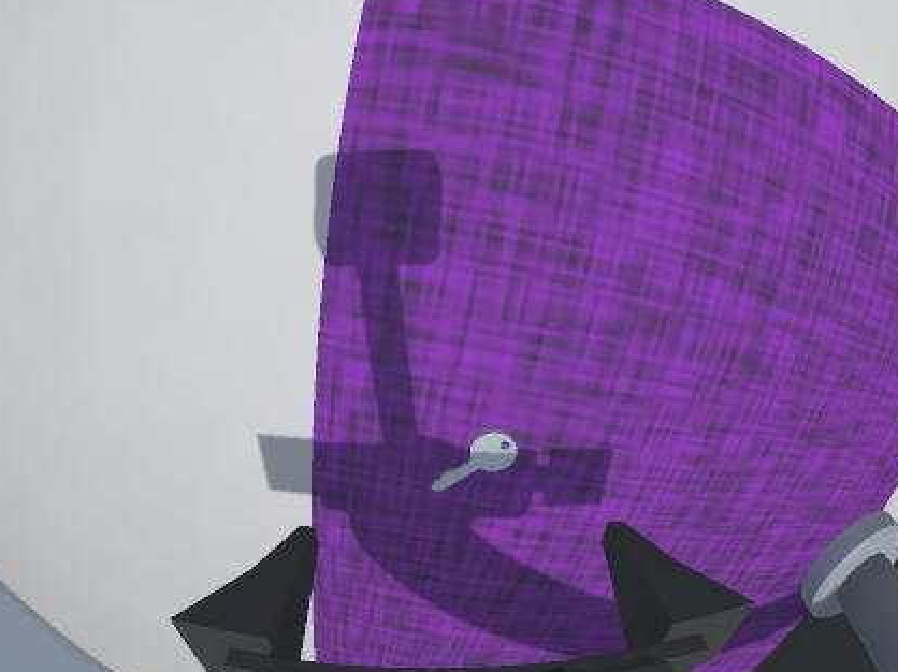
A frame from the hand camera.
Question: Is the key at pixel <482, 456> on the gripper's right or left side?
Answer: Right.

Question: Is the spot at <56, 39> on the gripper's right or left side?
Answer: Left.

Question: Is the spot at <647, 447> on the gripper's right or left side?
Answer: Right.

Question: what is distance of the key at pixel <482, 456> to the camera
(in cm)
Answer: Around 18.3 cm.

